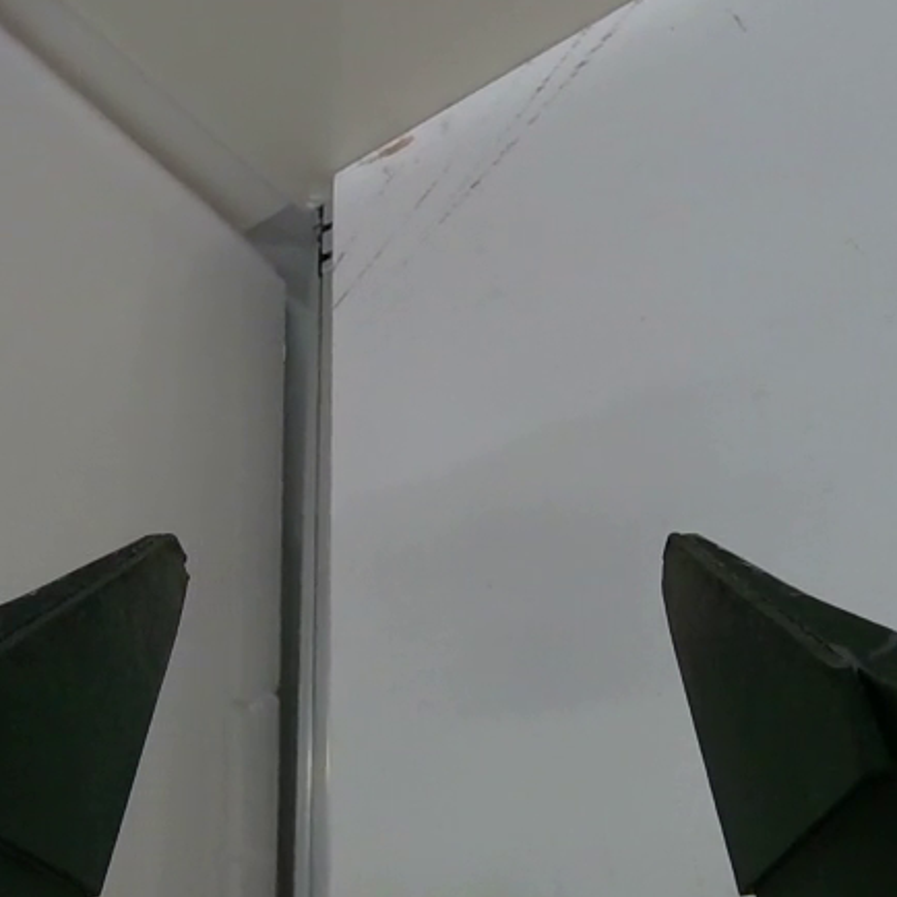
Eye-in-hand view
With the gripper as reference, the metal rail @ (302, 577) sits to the left.
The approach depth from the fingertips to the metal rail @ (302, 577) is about 7.4 in.
